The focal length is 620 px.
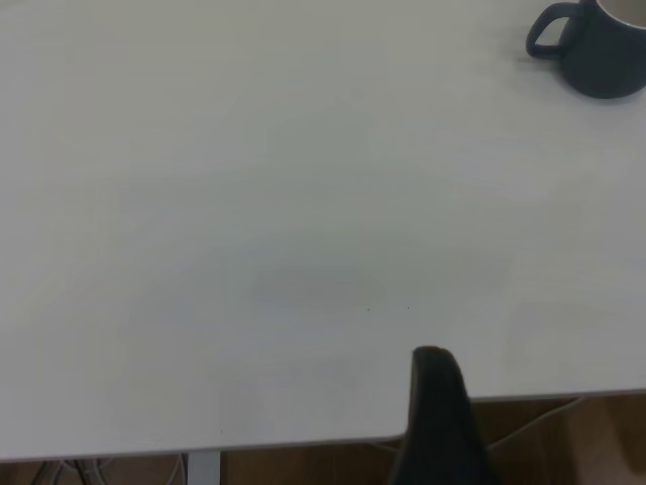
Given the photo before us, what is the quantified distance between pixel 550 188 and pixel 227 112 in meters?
0.290

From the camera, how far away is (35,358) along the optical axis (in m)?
0.462

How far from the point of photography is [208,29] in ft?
1.974

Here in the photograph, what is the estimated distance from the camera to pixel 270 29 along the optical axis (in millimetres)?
603

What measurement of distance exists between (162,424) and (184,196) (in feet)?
0.614

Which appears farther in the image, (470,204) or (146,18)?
(146,18)

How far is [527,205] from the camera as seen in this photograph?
51.9 centimetres

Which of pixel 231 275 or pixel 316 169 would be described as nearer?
pixel 231 275

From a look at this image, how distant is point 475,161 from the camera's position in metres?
0.538

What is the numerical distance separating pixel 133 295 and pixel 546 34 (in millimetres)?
442

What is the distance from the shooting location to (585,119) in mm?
556

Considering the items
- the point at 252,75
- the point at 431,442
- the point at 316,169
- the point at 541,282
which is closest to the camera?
the point at 431,442

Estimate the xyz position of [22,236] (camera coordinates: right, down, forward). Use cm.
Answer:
(-24.8, -1.0, 50.5)

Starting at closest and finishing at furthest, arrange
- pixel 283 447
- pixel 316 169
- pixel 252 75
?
pixel 283 447 → pixel 316 169 → pixel 252 75

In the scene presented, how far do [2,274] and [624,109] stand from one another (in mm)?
546

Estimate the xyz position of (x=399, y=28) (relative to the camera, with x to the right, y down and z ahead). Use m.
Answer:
(0.067, -0.215, 0.603)

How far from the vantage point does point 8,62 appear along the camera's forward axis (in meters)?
0.584

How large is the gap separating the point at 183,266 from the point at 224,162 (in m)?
0.102

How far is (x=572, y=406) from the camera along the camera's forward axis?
1373 millimetres

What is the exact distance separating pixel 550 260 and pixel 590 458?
39.81 inches

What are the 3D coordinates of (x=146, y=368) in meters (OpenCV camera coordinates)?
(-0.135, 0.088, 0.459)

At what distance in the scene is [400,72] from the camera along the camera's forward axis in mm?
580
